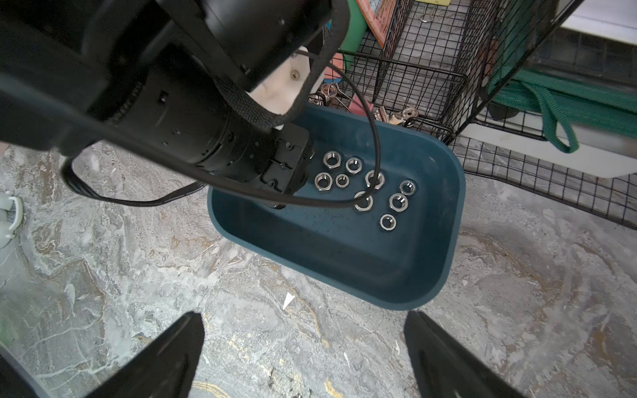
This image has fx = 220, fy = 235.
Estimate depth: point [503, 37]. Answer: The depth is 18.5 cm.
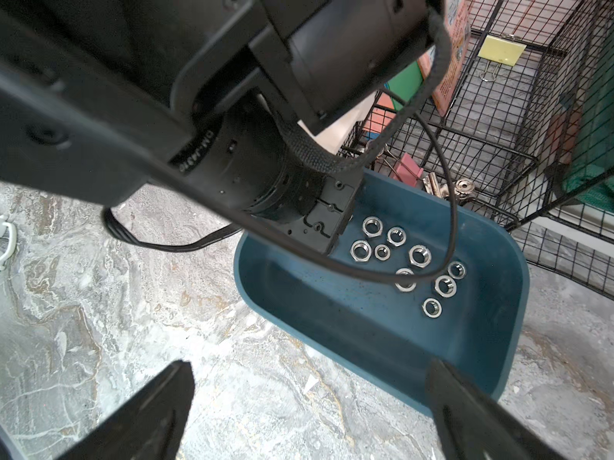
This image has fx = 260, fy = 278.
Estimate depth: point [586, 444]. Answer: The depth is 22.8 cm.
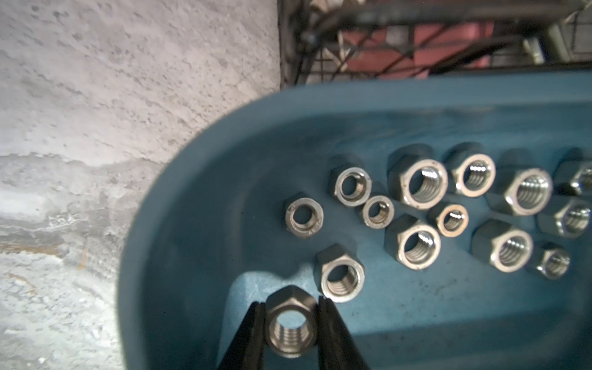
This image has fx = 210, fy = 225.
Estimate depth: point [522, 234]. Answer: The depth is 11.1 cm.
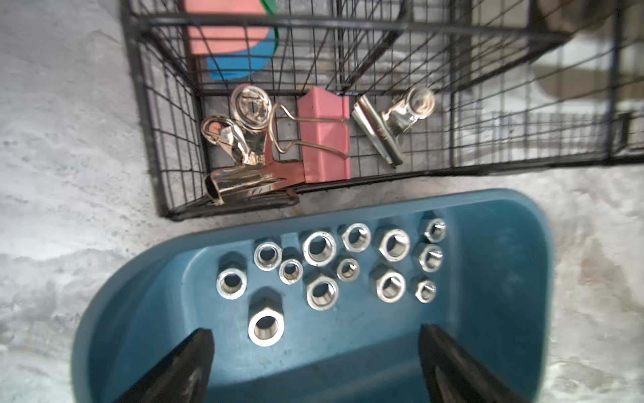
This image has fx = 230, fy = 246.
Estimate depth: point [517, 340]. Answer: The depth is 15.4 cm.
